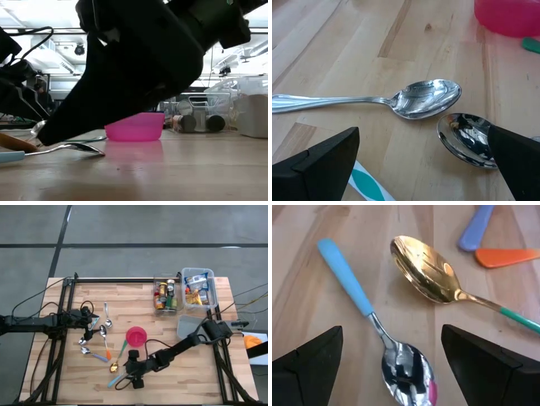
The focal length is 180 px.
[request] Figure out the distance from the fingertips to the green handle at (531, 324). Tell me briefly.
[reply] Distance is 9.6 centimeters.
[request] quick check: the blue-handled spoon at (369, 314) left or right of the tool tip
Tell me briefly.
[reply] Left for the blue-handled spoon at (369, 314).
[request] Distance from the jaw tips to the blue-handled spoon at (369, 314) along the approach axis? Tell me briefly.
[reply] I'd say 2.3 centimeters.
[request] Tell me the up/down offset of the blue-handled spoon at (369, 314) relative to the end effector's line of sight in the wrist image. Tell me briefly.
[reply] Nudge it 0.4 centimeters up.
